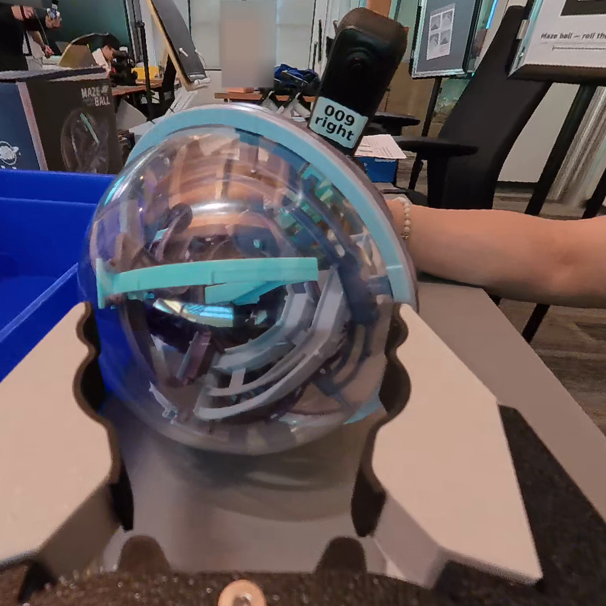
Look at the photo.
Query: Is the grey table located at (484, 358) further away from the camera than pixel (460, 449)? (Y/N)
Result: Y
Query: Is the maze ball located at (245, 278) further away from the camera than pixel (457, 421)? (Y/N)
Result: Y
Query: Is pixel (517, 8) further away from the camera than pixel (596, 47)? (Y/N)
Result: Y
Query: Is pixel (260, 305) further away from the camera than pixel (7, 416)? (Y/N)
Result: Y
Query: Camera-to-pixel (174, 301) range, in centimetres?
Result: I'd estimate 13.5 cm.
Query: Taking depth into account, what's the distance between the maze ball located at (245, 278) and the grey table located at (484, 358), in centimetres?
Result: My estimate is 25.9 cm.
